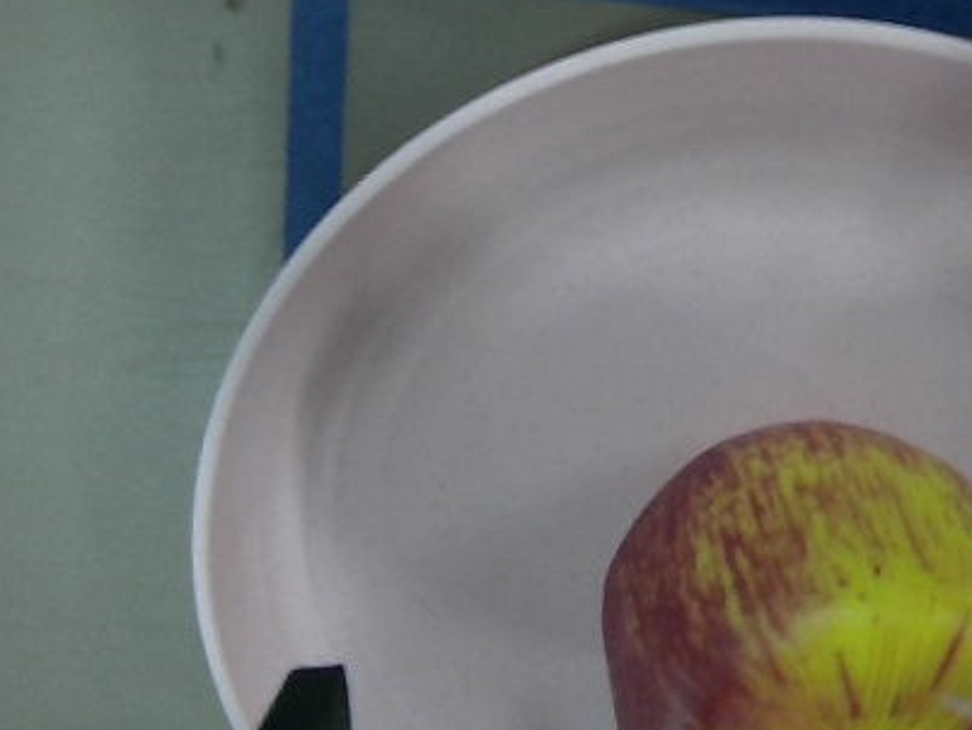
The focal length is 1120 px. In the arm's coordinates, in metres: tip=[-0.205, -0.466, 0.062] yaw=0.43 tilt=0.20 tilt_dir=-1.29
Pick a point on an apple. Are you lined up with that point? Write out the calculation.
Apple: at (847, 644)
Going straight down, the gripper lands at: (683, 688)
Offset right in the image ≈ 0.021 m
Offset up in the image ≈ 0.013 m
Image right, in the arm's axes = (cos(yaw), sin(yaw)) = (cos(0.43), sin(0.43)) = (0.909, 0.417)
Image up, in the arm's axes = (-sin(yaw), cos(yaw)) = (-0.417, 0.909)
Move = offset right × image right + offset up × image up = 0.021 × (0.909, 0.417) + 0.013 × (-0.417, 0.909) = (0.014, 0.021) m
Target = tip + move = (-0.205, -0.466) + (0.014, 0.021) = (-0.191, -0.445) m
Distance to move = √(0.014² + 0.021²) = 0.025 m
Lined up (within 0.02 m)? 0.025 ≥ 0.02, so no
